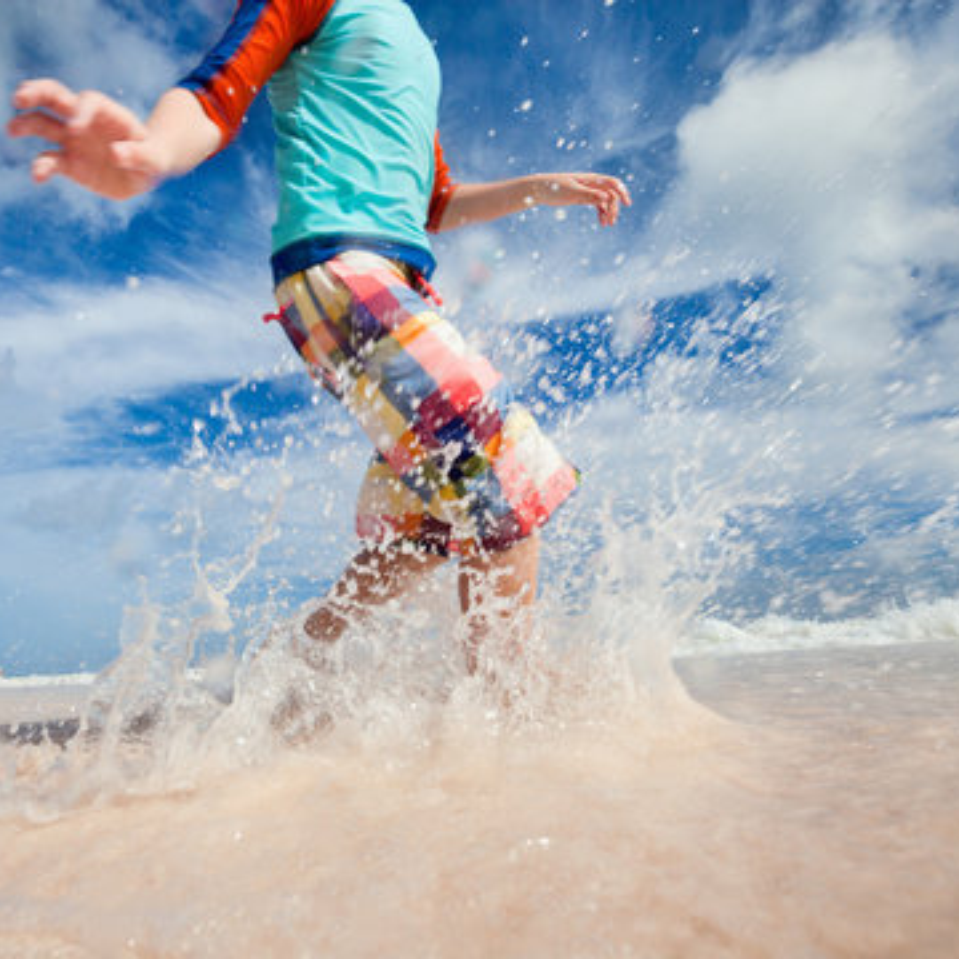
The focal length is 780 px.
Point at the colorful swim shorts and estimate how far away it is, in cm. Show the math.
Position in the image: (422, 411)
Opposite edges: (315, 267), (518, 539)
Apparent size = sqrt((518 - 315)**2 + (539 - 267)**2) = 339 px
Actual size ~ 33.0 cm
Distance = focal length * actual size / apparent size = 780 * 33.0 / 339 = 75.9 cm
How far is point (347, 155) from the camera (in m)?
0.82
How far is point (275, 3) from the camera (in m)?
0.76
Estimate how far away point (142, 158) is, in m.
0.62
